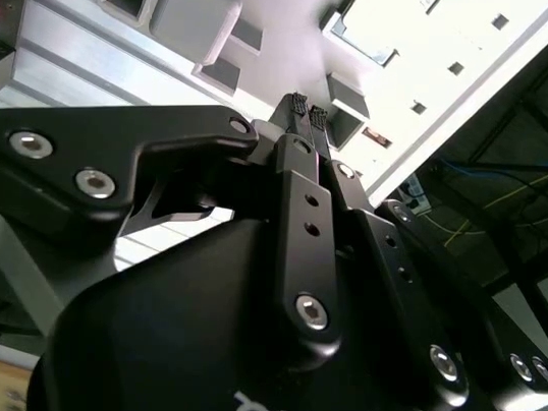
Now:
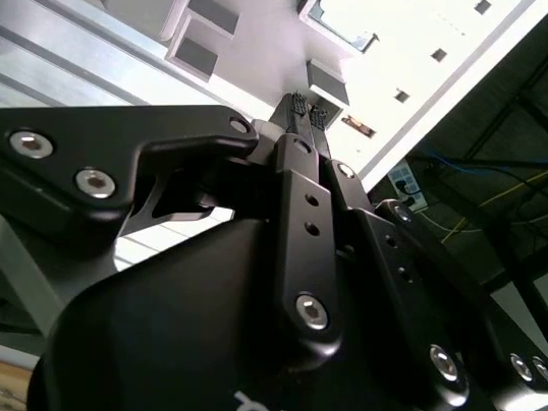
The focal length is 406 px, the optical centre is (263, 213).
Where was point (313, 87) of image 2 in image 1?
[335, 101]
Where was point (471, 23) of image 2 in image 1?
[488, 38]
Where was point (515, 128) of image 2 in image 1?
[519, 131]
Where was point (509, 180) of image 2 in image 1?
[513, 183]
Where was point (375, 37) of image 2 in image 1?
[395, 52]
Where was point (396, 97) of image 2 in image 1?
[413, 108]
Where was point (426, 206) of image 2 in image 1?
[429, 208]
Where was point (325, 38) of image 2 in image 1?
[346, 52]
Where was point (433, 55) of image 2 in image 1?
[450, 68]
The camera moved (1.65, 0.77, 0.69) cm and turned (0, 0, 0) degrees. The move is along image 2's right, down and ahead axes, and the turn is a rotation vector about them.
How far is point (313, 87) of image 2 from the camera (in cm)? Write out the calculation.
In image 1: (335, 101)
Lens distortion: small
With the camera's turn undone = (335, 101) rotated by (0, 0, 0) degrees = (335, 101)
Parallax in x = 335 − 313 = 22 px
Pixels from centre = 335 − 263 = 72 px
Depth = (focal length × move right − pixels from centre × move ahead) ÷ parallax = (406 × 1.65 − 72 × 0.69) ÷ 22 = (669.9 − 49.68) ÷ 22 = 620.22 ÷ 22 = 28.2 cm
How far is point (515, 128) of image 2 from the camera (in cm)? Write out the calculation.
In image 1: (519, 131)
Lens distortion: small
With the camera's turn undone = (519, 131) rotated by (0, 0, 0) degrees = (519, 131)
Parallax in x = 519 − 515 = 4 px, too small to triangulate
Depth ≈ 119.7 cm
